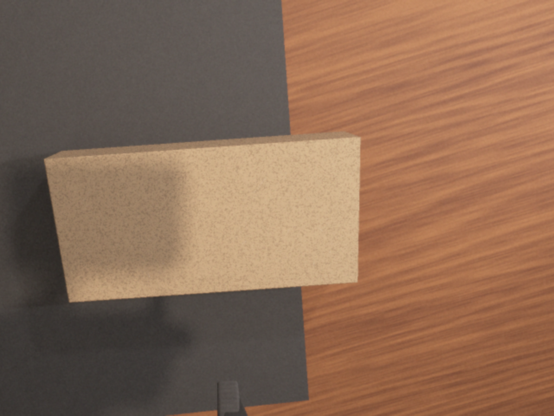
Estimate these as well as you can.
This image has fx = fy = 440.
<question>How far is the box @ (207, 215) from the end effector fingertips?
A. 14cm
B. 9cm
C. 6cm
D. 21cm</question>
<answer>D. 21cm</answer>
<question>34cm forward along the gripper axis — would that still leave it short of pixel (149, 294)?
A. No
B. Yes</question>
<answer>A. No</answer>
